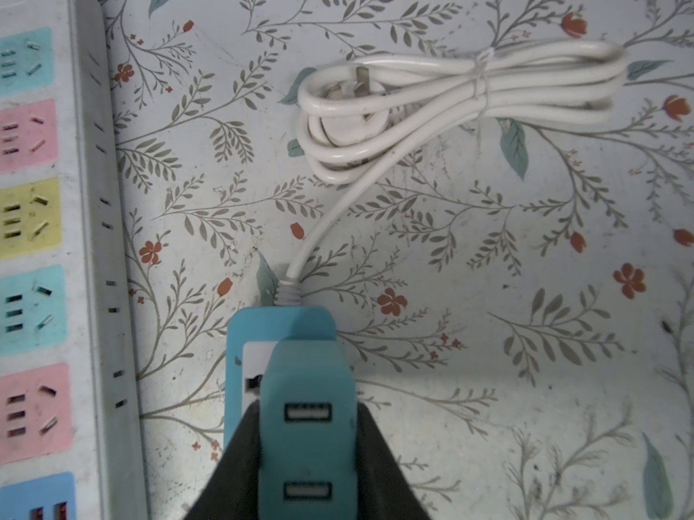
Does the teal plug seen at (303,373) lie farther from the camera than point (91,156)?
No.
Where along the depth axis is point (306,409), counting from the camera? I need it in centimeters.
Depth: 8 centimeters.
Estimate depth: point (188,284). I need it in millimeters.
Close to 154 millimeters.
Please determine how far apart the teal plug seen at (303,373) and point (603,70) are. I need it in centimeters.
That's roughly 19 centimeters.
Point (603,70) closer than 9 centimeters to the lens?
No.
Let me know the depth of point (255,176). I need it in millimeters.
167 millimeters from the camera.
